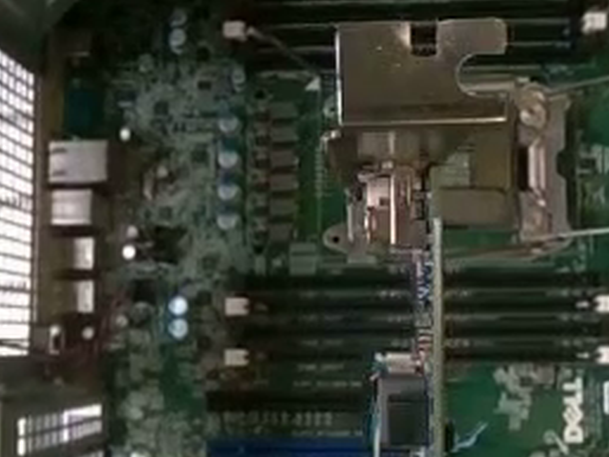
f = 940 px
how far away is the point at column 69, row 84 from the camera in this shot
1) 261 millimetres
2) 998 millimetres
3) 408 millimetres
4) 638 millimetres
3
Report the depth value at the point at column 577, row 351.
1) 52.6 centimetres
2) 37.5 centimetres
2
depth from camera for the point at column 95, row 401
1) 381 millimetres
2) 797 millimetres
1
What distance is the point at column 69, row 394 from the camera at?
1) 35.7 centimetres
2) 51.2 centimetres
1
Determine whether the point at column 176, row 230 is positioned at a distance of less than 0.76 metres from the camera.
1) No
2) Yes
2
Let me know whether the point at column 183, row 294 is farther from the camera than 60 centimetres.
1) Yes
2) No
2
